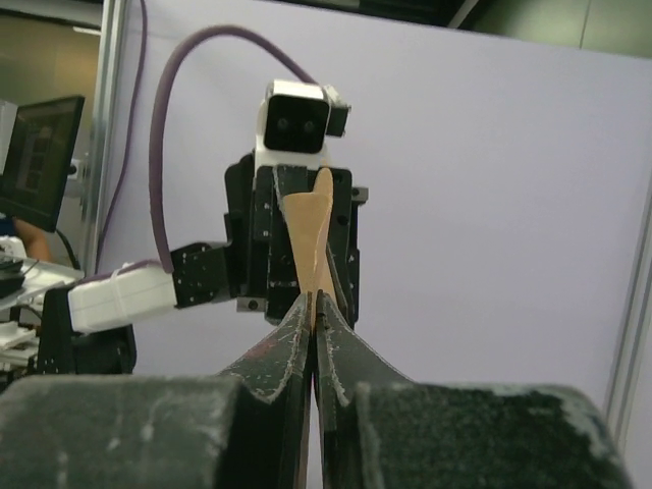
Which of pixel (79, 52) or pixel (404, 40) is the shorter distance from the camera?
pixel (404, 40)

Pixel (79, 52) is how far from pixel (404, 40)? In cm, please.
335.4cm

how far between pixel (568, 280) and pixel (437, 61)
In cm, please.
47.2cm

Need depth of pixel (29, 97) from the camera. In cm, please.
311.3cm

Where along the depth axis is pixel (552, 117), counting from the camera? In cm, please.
71.8cm

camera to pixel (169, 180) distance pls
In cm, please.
73.6cm

